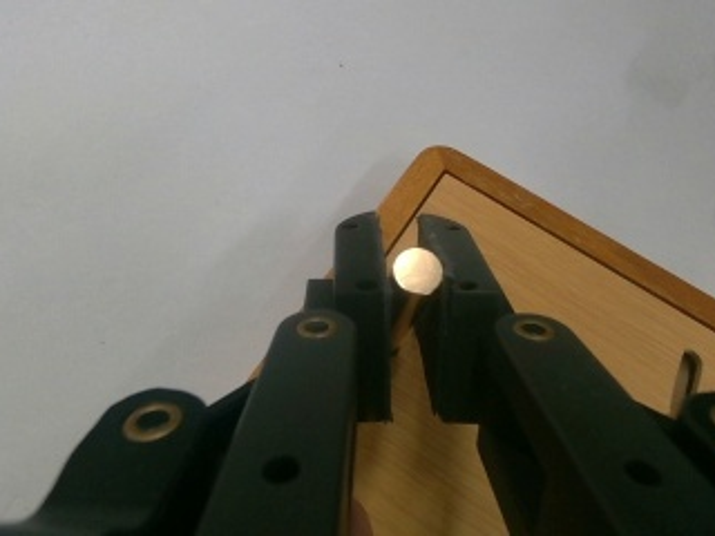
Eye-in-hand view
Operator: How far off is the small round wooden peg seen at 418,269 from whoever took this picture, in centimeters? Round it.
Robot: 9 centimeters
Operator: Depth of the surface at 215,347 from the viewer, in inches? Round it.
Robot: 5 inches
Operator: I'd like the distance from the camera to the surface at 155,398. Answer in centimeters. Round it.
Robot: 6 centimeters
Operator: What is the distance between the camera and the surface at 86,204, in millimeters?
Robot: 134 millimeters
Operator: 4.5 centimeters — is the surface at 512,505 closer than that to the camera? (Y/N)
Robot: N
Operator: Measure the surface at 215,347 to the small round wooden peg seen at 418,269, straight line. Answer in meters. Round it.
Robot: 0.06 meters
